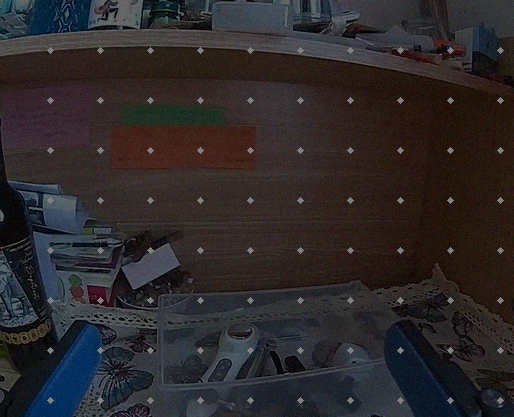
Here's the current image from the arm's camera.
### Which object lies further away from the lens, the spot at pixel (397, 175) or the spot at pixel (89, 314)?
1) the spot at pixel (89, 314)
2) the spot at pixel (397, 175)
2)

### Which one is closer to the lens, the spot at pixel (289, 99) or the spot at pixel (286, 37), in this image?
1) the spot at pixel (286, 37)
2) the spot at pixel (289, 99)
1)

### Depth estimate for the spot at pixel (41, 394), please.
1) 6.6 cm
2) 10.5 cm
1)

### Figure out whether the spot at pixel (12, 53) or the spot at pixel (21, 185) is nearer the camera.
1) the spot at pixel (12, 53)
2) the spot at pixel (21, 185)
1)

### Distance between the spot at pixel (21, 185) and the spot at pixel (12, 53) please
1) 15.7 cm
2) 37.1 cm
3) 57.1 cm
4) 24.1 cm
1)

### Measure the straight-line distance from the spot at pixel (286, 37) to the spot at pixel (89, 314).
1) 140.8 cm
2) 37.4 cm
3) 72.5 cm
2)

